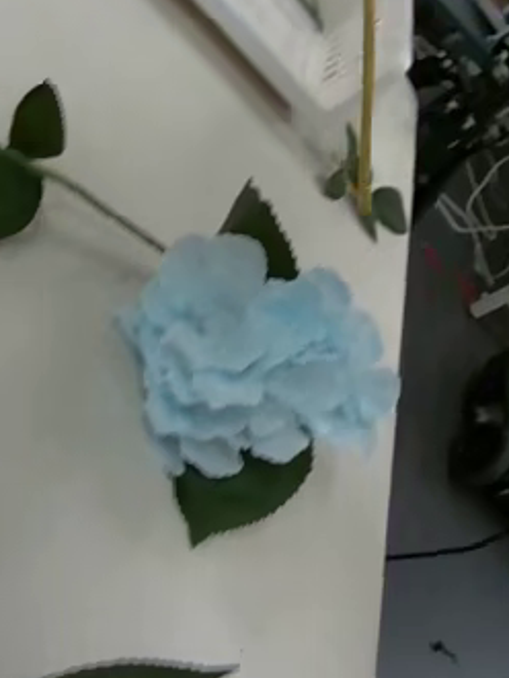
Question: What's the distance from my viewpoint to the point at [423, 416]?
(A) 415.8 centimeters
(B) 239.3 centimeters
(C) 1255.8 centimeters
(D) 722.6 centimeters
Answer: B

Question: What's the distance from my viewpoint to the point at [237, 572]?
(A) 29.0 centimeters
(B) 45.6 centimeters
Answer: B

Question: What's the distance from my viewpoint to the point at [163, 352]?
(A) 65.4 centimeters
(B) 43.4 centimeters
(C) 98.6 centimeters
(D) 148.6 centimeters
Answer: B

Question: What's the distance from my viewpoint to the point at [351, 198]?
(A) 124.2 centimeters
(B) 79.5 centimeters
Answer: B

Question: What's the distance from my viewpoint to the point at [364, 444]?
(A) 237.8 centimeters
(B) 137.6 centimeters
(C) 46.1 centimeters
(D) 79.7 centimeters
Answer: C

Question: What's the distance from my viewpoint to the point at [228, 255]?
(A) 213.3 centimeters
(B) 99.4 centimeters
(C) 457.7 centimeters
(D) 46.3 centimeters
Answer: D

